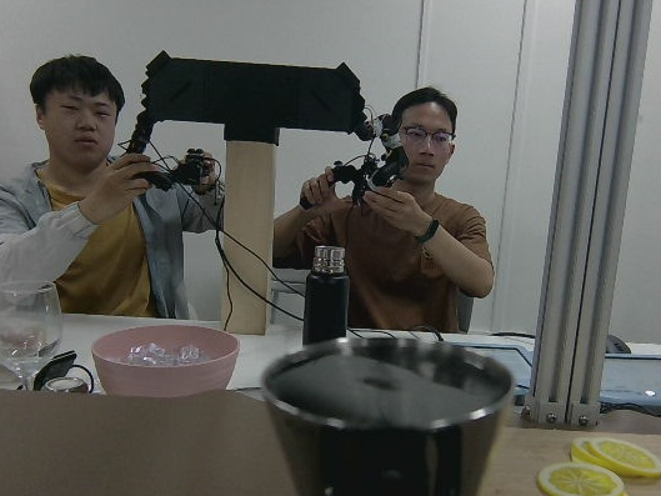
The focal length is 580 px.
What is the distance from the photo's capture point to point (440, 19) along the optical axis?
239.9 centimetres

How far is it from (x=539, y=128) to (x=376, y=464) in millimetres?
2531

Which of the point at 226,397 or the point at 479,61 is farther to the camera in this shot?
the point at 479,61

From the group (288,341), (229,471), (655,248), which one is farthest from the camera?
(655,248)

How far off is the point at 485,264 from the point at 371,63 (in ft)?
4.224

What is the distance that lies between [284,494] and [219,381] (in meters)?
0.341

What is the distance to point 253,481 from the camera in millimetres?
448

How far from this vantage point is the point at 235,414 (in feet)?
1.848

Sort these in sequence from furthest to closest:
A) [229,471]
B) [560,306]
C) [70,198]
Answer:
[70,198], [560,306], [229,471]

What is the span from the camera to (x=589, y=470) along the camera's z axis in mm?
441

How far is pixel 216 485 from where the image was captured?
440 mm

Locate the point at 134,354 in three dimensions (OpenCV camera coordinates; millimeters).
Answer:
(-278, 151, 822)

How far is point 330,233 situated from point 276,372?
134.8 centimetres

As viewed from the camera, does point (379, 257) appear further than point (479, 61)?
No

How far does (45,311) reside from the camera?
2.183 ft

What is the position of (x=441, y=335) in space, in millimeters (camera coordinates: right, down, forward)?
(241, 190, 1254)

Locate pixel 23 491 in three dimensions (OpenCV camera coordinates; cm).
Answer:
(-22.2, 17.6, 41.6)

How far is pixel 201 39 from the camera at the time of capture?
237.6 centimetres

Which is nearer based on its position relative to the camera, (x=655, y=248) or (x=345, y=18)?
(x=345, y=18)

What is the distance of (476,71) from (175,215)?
1.496 meters

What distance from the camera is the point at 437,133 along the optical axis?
1.497m

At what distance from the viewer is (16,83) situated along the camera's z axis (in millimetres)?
2352

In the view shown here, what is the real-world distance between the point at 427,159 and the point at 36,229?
0.920 metres
